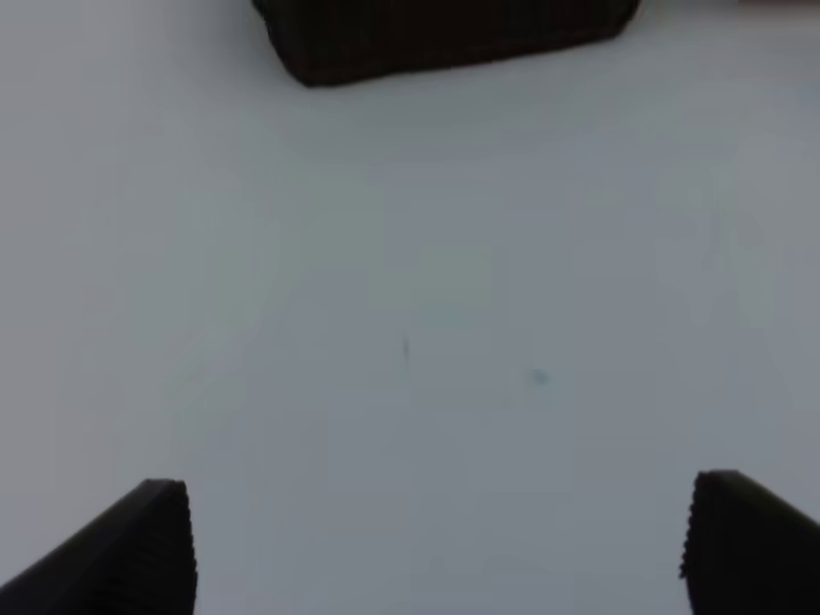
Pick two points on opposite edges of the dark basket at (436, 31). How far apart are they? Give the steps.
Actual span: about 21.1 cm
Opposite edges: (272, 43), (586, 43)
Span in the image = 586 - 272 = 314 px
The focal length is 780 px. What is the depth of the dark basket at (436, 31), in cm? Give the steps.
Depth = focal length * actual span / span in the image = 780 * 21.1 / 314 = 52.4 cm
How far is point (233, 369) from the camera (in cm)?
41.6
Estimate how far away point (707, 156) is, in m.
0.491
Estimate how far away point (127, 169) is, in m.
0.483
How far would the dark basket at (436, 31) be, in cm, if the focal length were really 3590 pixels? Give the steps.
Depth = focal length * actual span / span in the image = 3590 * 21.1 / 314 = 241.2 cm
